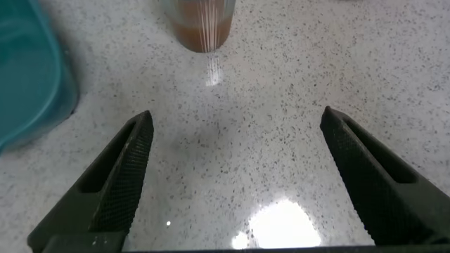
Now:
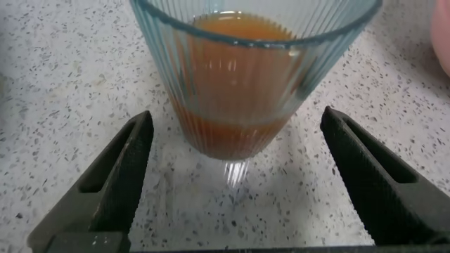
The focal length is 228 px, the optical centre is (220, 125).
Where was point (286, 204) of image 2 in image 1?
[238, 68]
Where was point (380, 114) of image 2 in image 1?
[288, 12]
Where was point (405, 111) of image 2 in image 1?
[302, 8]
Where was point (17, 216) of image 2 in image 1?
[114, 95]
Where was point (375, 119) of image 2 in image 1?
[285, 16]
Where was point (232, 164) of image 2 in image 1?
[209, 54]
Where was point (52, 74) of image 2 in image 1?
[94, 22]
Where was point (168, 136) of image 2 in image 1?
[173, 46]
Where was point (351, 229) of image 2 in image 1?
[269, 74]
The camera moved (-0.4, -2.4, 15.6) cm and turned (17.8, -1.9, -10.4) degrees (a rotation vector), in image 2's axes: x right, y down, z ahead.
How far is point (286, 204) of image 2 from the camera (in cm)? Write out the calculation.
In image 1: (238, 68)
Lens distortion: small
With the camera's turn undone = (238, 68) rotated by (-17.8, 1.9, 10.4) degrees = (249, 144)
Parallax in y = 144 − 204 = -60 px
Pixels from centre = 144 − 125 = 19 px
Depth = (focal length × move down − pixels from centre × move ahead) / parallax = (228 × (-2.4) − 19 × 15.6) / (-60) = (-547.2 − 296.4) / (-60) = -843.6 / (-60) = 14.1 cm
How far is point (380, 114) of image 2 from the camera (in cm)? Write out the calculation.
In image 1: (288, 12)
Lens distortion: small
With the camera's turn undone = (288, 12) rotated by (-17.8, 1.9, 10.4) degrees = (302, 103)
Parallax in x = 302 − 380 = -78 px
Pixels from centre = 302 − 220 = 82 px
Depth = (focal length × move right − pixels from centre × move ahead) / parallax = (228 × (-0.4) − 82 × 15.6) / (-78) = (-91.2 − 1279.2) / (-78) = -1370.4 / (-78) = 17.6 cm
